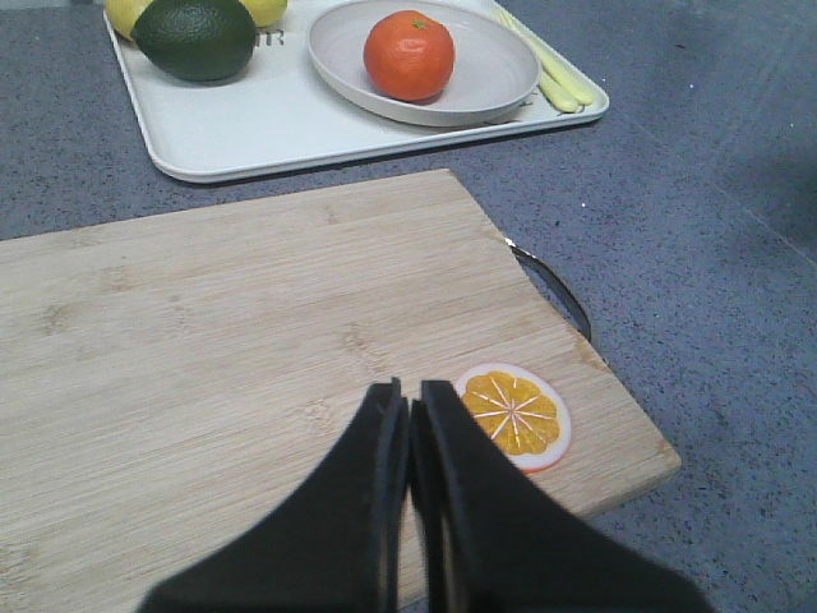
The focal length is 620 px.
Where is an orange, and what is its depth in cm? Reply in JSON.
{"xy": [410, 47], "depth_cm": 46.6}
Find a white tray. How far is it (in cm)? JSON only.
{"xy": [276, 120], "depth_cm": 46.8}
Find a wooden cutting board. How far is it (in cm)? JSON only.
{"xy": [192, 354], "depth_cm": 30.0}
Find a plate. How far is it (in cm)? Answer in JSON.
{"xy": [498, 69], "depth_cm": 57.4}
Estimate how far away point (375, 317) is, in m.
0.330
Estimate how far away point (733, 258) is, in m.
0.426
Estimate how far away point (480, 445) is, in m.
0.094
